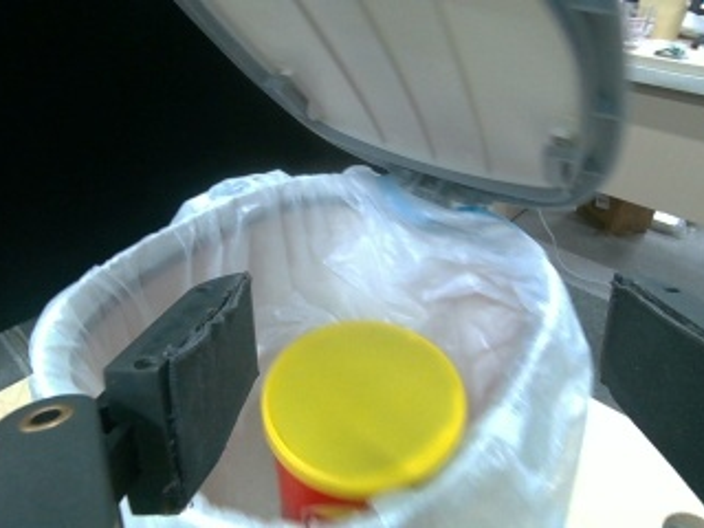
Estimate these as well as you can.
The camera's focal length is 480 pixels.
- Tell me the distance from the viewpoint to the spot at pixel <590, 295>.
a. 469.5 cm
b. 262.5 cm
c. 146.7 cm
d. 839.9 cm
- c.
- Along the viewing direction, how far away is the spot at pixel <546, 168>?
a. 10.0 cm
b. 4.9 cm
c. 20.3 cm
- c.
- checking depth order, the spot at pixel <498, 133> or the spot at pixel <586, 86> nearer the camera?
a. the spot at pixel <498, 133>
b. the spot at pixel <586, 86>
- b.
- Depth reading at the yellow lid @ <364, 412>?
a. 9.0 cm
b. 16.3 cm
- b.
